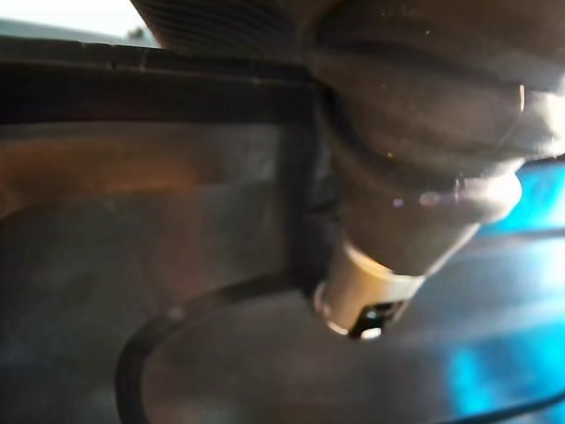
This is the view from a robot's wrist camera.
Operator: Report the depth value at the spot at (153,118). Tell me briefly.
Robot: Around 7.6 centimeters.
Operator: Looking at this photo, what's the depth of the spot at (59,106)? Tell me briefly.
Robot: Close to 7.1 centimeters.
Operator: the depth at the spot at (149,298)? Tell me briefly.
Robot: About 8.6 centimeters from the camera.
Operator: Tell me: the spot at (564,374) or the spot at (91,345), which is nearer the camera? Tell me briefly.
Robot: That would be the spot at (91,345).
